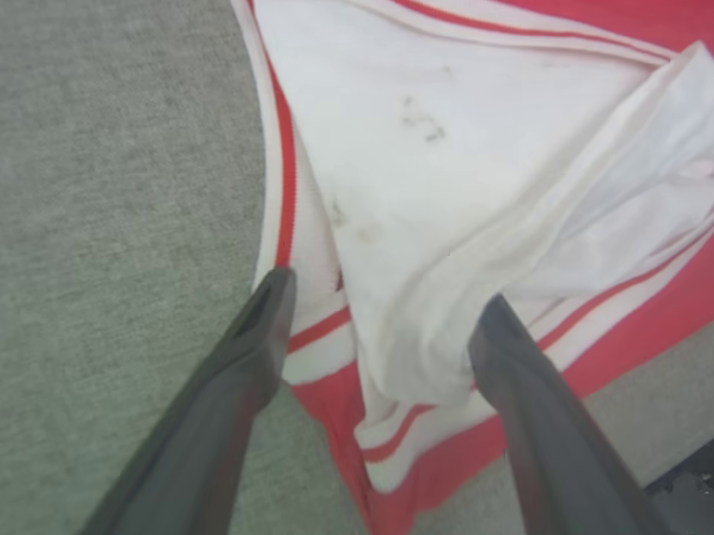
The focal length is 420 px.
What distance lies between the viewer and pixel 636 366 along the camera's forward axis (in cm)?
13.3

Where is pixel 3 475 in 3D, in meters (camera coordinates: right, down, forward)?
(-0.080, 0.047, 0.100)

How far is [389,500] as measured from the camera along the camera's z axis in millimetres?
110

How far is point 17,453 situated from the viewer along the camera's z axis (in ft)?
0.33

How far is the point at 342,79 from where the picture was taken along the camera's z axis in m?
0.12

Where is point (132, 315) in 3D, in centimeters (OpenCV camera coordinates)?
(-5.4, 1.1, 10.7)

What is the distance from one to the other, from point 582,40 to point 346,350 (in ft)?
0.41

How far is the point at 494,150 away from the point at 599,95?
43mm

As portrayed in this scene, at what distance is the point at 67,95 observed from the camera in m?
0.11

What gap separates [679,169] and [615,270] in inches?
1.43

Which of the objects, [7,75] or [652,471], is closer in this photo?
[7,75]

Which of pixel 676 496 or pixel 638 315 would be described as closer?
pixel 638 315

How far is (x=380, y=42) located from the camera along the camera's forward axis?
0.386 ft

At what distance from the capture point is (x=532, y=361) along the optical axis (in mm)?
75

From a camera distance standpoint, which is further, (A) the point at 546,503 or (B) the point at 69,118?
(B) the point at 69,118

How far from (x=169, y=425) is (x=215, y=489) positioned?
12 millimetres

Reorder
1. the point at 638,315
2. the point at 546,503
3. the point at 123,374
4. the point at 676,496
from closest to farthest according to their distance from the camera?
the point at 546,503 → the point at 123,374 → the point at 638,315 → the point at 676,496

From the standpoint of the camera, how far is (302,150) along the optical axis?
116mm

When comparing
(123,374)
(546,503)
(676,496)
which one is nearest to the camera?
(546,503)

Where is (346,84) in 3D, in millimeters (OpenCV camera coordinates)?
(-3, -51, 114)

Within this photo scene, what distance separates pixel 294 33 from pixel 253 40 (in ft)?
0.04

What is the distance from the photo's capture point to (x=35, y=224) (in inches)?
4.10

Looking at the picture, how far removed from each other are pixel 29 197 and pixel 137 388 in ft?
0.17
